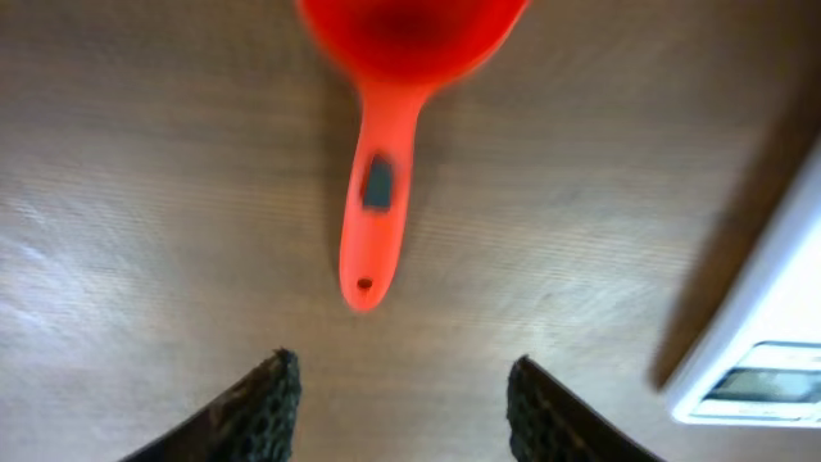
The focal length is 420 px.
the white scale at (745,383) side relative to gripper (left/right) = right
hand move to the red scoop at (406,44) = 1 mm to the left; 68 mm up; 63 mm forward
the white scale at (745,383) z-depth = 190 mm
